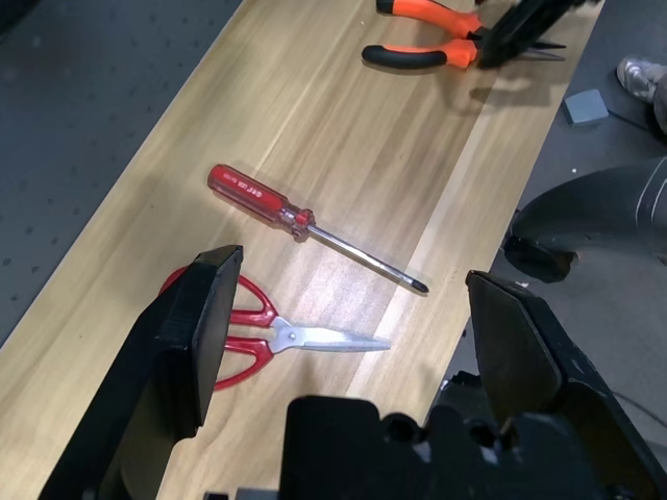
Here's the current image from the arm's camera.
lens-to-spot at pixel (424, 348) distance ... 11.2 inches
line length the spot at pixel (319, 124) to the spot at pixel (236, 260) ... 9.8 inches
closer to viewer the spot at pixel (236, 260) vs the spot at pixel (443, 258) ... The spot at pixel (236, 260)
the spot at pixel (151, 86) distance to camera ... 12.6 inches
